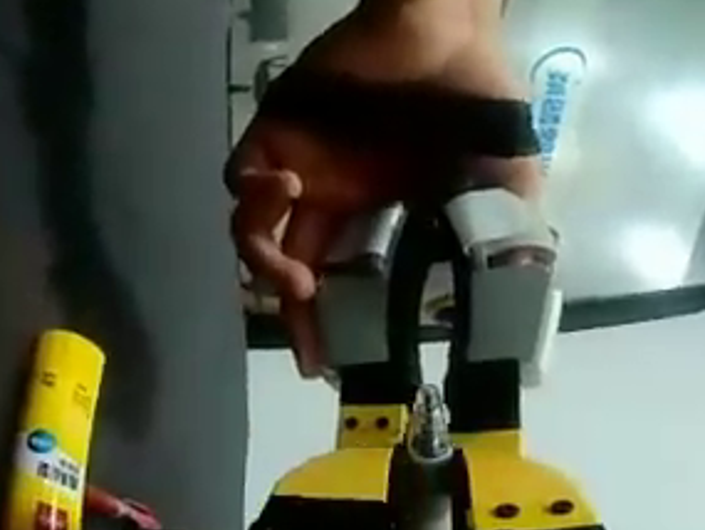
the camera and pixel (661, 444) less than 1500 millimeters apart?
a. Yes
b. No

a. Yes

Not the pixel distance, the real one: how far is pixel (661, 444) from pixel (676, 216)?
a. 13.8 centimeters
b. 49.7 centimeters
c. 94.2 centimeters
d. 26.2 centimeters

b. 49.7 centimeters

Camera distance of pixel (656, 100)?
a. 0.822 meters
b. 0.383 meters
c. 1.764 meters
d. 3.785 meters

a. 0.822 meters

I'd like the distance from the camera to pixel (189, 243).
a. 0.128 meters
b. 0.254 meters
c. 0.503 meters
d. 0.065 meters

c. 0.503 meters

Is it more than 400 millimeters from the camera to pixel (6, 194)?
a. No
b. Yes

a. No

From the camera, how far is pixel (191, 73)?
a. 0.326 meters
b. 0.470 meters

b. 0.470 meters

